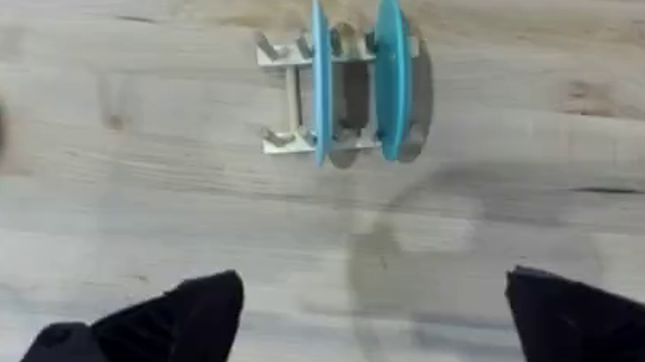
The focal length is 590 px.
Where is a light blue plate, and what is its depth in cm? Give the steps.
Position in the image: (322, 34)
Endpoints: (320, 5), (324, 159)
Size in pixels = sqrt((324 - 320)^2 + (159 - 5)^2) = 154 px
Real size: about 9.8 cm
Distance = focal length * real size / size in pixels = 590 * 9.8 / 154 = 37.5 cm
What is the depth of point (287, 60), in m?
0.459
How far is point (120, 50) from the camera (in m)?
0.478
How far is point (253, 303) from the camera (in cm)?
48.6
